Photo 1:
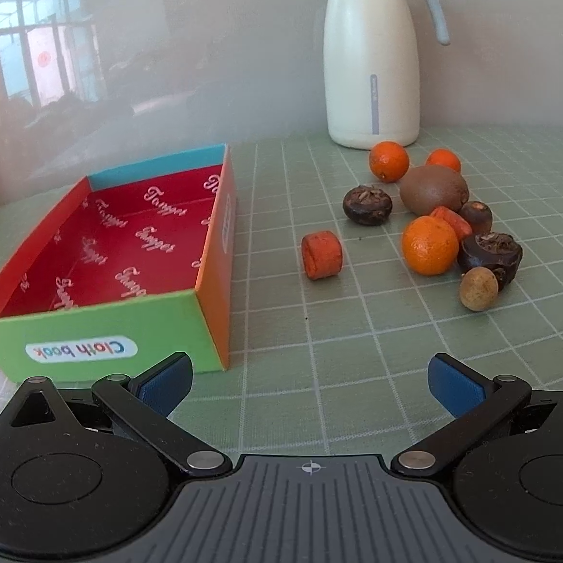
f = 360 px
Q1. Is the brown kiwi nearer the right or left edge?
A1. right

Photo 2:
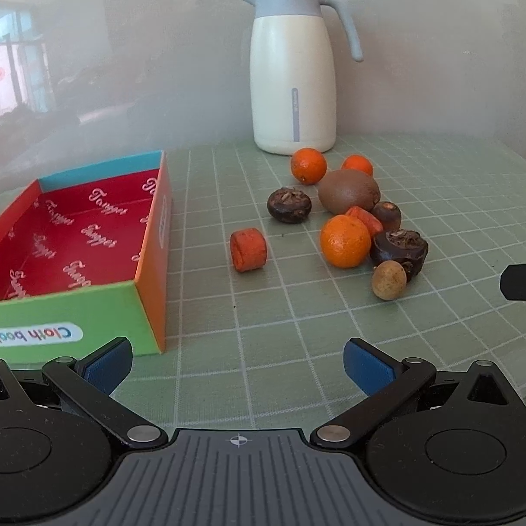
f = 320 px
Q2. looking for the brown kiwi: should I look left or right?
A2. right

